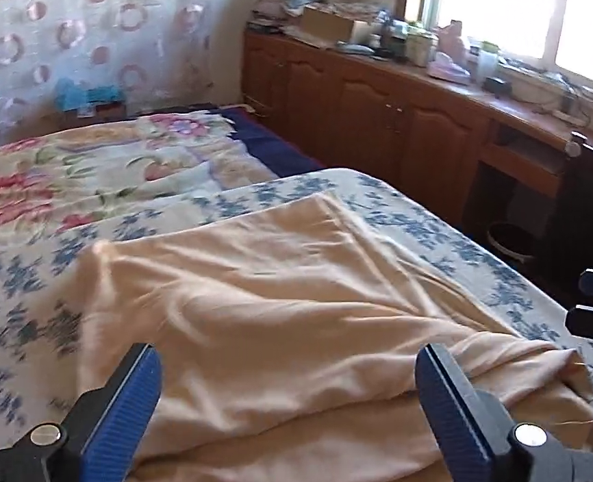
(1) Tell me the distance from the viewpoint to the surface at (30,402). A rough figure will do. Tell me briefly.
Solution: From where the picture was taken, the surface at (30,402) is about 22 centimetres away.
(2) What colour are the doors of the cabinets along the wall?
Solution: The cabinet doors are reddish brown.
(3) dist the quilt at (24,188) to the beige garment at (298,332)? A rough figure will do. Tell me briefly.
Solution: The quilt at (24,188) and the beige garment at (298,332) are 100 centimetres apart.
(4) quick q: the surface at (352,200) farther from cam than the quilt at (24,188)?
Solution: no
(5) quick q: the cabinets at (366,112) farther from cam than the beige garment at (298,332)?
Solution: yes
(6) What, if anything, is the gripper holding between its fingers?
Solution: Nothing visible
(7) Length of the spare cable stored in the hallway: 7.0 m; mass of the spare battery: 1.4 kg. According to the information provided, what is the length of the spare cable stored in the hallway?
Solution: The spare cable is 7.0 m long.
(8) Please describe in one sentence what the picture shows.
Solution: The picture shows a piece of plain cloth spread over a floral-patterned covering in a room, with two gripper fingers in the foreground and a row of cabinets beneath a cluttered counter by a window.
